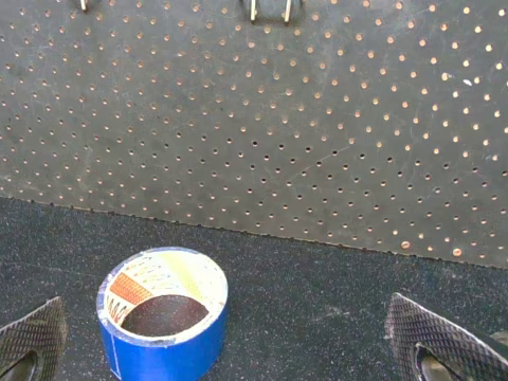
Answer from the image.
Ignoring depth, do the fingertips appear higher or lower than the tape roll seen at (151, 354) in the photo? The fingertips are higher in the photo.
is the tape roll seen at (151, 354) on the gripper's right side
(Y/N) N.
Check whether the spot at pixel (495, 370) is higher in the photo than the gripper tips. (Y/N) N.
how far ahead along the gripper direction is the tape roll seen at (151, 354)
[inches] The axial distance from the jaws to the tape roll seen at (151, 354) is 2.4in.
